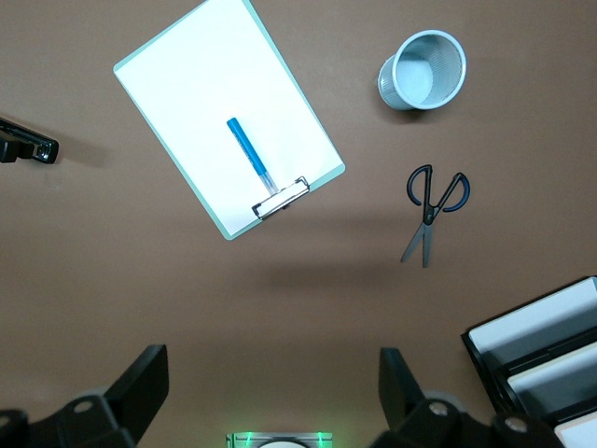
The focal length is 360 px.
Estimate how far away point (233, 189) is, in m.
0.56
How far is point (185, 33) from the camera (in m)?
0.52
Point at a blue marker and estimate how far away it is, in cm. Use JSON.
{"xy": [233, 123], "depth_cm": 53.2}
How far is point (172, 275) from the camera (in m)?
0.60
